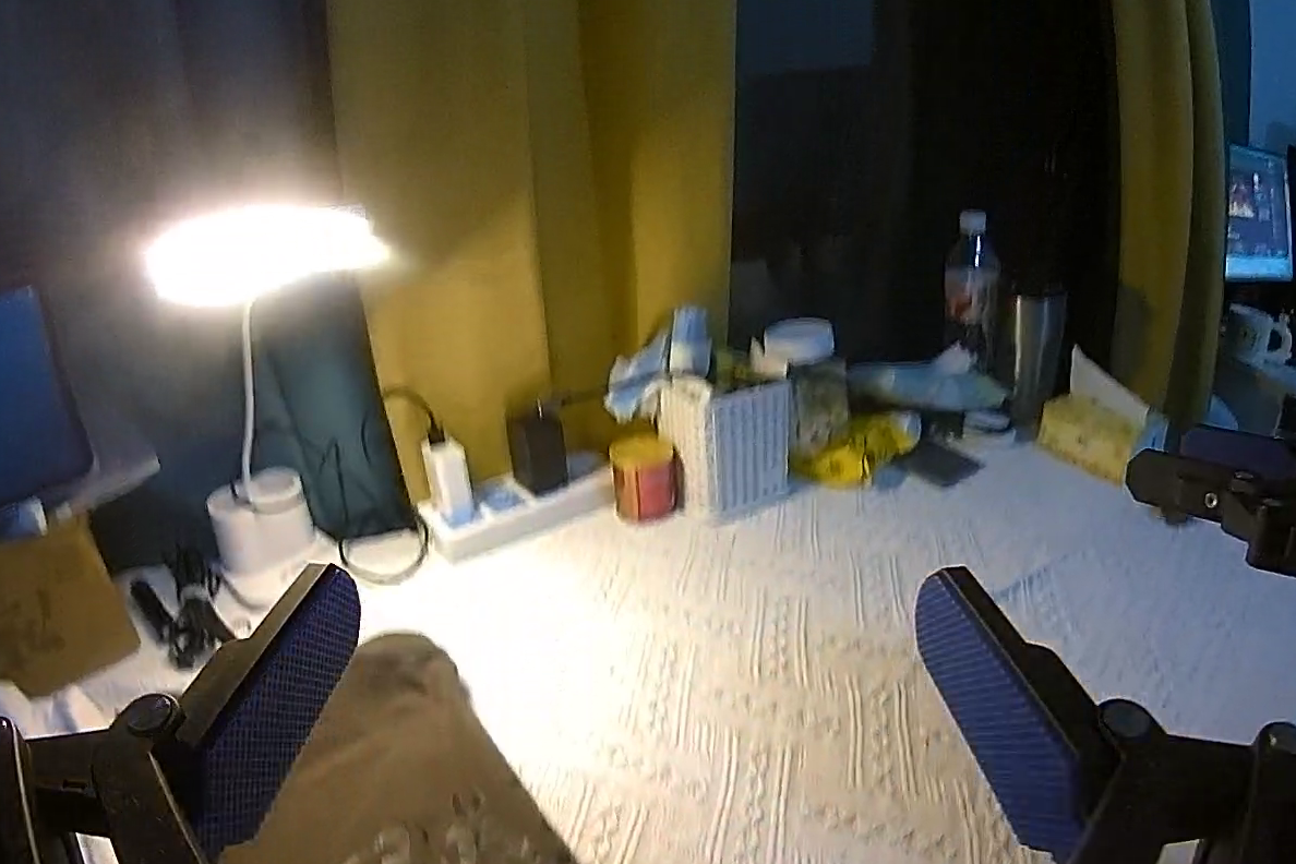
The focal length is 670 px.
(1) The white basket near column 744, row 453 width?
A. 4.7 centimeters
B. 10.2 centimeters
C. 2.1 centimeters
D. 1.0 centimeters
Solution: B
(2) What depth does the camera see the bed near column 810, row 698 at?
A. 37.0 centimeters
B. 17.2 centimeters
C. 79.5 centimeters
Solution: A
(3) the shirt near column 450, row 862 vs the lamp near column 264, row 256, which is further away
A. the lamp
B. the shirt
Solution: A
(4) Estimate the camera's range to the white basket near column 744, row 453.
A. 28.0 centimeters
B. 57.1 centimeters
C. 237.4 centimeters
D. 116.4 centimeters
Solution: B
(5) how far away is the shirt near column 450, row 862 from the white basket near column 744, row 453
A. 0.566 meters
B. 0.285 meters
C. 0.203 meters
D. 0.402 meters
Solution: D
